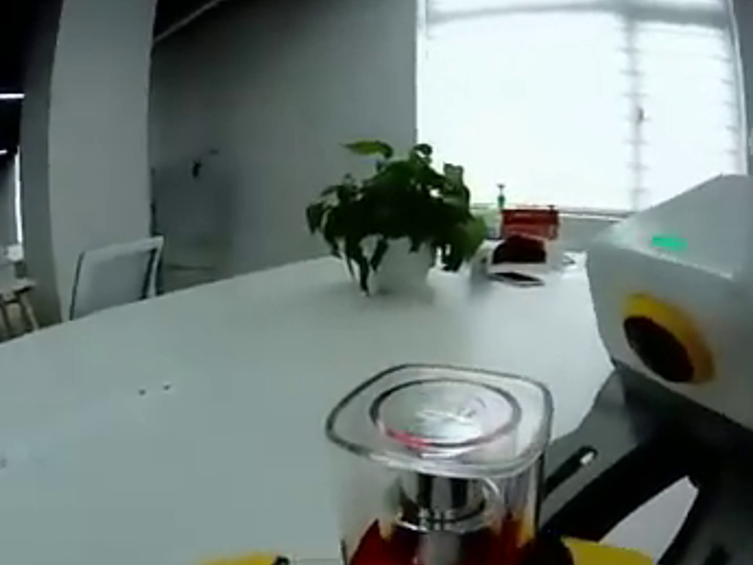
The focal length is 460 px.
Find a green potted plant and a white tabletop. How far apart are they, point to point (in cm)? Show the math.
Green potted plant: pixel (398, 214), depth ≈ 88.8 cm
White tabletop: pixel (38, 450), depth ≈ 32.8 cm
Difference across the image ≈ 48.7 cm
Depth difference = 88.8 - 32.8 = 56.0 cm
Distance = sqrt(difference across the image^2 + depth difference^2) = sqrt(48.7^2 + 56.0^2) = 74.2 cm
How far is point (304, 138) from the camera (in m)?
2.618
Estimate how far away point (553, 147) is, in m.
2.168
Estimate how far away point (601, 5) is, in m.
1.823
